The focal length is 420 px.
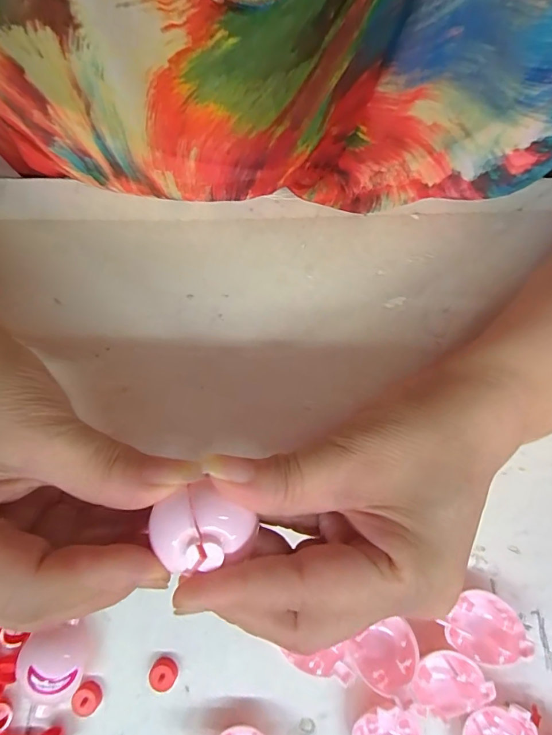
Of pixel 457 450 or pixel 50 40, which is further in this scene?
pixel 50 40

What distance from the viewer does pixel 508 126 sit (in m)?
0.175

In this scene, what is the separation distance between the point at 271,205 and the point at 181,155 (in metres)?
0.056

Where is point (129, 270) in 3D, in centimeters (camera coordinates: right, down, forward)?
(-8.0, -5.3, 22.7)

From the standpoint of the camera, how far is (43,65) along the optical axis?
0.170 meters

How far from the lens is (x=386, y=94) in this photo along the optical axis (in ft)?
0.527

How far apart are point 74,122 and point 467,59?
0.541ft

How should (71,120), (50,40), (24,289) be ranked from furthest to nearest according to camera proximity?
(24,289), (71,120), (50,40)

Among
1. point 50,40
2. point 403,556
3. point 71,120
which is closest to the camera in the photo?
point 403,556

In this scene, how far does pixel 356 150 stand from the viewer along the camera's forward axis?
0.181 metres

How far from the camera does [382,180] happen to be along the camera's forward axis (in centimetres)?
19.8

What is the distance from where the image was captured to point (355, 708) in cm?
18.9

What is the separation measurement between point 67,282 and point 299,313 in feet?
0.419

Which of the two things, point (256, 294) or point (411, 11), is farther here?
point (256, 294)

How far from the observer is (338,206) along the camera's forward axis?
0.221 metres

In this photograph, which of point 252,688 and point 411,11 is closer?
point 411,11

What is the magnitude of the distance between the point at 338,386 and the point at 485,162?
0.123 m

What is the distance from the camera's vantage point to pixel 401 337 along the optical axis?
21.7cm

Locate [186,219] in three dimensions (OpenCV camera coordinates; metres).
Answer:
(-0.050, -0.083, 0.233)

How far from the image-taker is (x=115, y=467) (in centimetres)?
13.7

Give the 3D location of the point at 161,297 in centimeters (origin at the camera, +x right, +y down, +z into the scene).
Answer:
(-6.2, -3.7, 22.4)

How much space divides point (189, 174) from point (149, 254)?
0.156ft

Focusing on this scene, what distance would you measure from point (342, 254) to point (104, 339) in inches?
5.32
